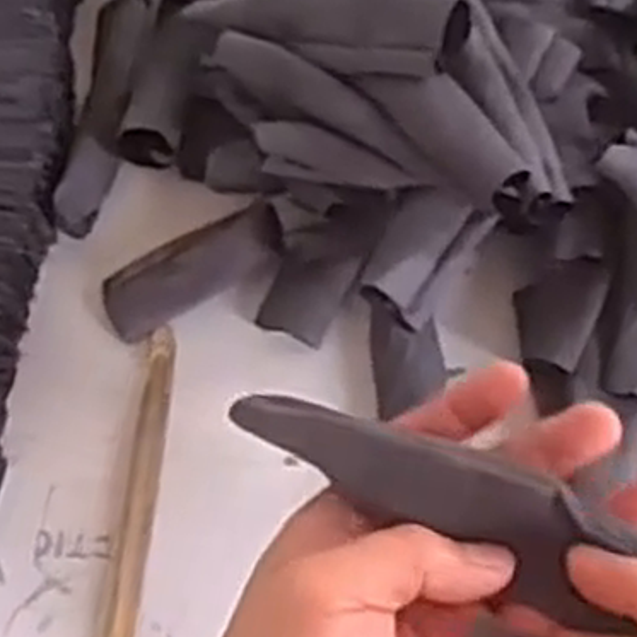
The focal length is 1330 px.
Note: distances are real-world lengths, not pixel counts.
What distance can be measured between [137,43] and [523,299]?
24.8cm

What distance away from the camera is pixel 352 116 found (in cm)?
58.9

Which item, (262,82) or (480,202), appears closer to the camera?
(480,202)

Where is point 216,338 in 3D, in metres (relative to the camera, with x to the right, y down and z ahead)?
(-0.048, 0.010, 0.636)

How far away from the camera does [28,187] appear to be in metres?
0.638

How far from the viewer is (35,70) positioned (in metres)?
0.670

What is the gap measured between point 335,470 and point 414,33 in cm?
24.6

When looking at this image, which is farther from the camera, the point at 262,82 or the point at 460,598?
the point at 262,82

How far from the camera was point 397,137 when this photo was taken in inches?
22.76

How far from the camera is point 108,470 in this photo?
0.613m

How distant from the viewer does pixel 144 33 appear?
70.6cm

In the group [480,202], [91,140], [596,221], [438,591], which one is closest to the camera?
[438,591]

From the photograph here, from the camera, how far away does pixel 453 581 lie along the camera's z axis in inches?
14.60

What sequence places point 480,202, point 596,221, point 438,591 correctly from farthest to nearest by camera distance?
point 596,221, point 480,202, point 438,591

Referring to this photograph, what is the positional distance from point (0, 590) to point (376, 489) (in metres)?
0.257

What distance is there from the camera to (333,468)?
1.310ft

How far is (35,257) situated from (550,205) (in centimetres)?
25.9

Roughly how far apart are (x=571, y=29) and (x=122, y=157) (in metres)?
0.228

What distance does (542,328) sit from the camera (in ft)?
1.988

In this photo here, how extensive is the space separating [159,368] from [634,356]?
219 millimetres

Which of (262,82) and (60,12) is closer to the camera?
(262,82)

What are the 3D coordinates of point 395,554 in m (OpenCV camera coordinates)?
(0.021, 0.065, 0.368)

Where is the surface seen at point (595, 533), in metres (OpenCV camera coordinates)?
(0.077, 0.060, 0.369)
